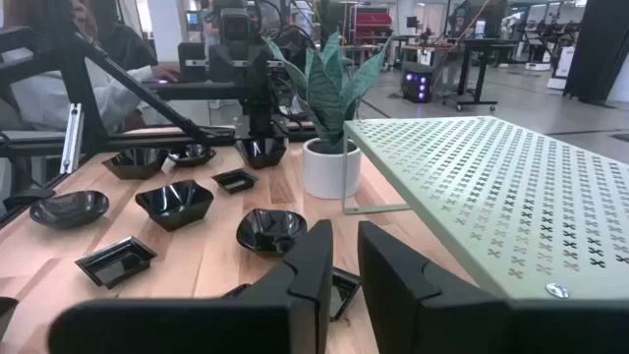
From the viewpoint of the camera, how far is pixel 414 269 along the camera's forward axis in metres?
0.070

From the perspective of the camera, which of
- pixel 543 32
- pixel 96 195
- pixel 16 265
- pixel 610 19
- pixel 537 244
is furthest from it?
pixel 543 32

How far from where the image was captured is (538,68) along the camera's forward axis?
5.038 metres

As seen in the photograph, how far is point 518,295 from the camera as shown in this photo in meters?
0.149

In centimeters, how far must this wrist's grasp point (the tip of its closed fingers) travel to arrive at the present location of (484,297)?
5.5

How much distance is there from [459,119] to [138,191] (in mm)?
511

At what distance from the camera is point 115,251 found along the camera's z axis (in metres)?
0.370

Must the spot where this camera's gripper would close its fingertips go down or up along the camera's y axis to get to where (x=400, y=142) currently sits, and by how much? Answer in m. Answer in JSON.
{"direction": "up", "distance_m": 0.061}

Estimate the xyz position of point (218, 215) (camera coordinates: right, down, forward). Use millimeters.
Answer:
(-140, 51, 463)

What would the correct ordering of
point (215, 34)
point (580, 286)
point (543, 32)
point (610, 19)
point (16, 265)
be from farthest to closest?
point (543, 32) → point (610, 19) → point (215, 34) → point (16, 265) → point (580, 286)

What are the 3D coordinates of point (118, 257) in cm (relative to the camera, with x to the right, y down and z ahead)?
(-22.6, 8.7, 36.4)

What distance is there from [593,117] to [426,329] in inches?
196.44

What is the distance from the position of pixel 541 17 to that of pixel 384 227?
5.883 metres

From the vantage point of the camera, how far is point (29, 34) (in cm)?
58.2

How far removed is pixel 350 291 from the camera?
0.315 m

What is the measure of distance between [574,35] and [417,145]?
5.930 m

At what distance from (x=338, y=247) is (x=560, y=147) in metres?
0.266

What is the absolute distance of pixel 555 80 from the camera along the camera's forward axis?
4.822 meters

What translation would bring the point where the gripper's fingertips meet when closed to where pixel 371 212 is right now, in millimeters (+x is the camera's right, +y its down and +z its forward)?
(71, 29, 363)

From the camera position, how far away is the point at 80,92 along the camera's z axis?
63.9cm

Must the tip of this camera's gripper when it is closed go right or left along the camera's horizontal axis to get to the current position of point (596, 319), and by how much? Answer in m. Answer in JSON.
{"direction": "right", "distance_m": 0.021}

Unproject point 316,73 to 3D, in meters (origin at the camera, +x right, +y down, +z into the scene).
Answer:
(0.002, -0.138, 0.408)

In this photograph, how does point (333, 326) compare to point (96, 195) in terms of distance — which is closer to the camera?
point (333, 326)

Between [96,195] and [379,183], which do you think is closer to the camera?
[96,195]

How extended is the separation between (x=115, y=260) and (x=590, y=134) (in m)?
4.133

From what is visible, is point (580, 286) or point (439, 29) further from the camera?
point (439, 29)

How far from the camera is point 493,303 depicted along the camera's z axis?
3.8 cm
